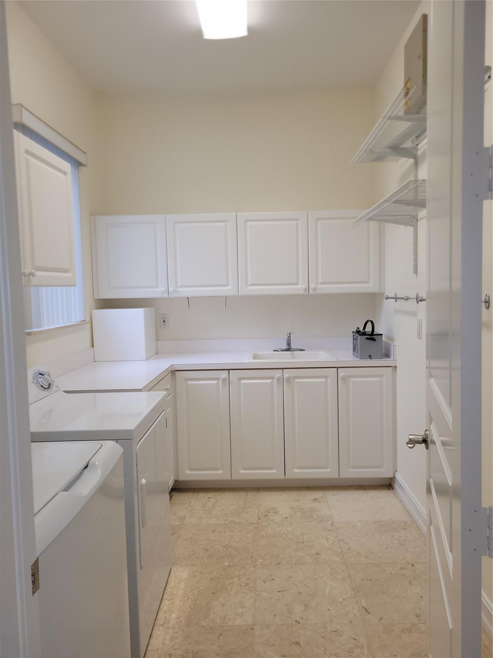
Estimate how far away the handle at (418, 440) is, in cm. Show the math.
Opposite edges: (405, 442), (428, 442)
True size ≈ 7.3 cm
Size in pixels = 428 - 405 = 23 px
Focal length ≈ 490 px
Distance = focal length × true size / size in pixels = 490 × 7.3 / 23 = 155.5 cm
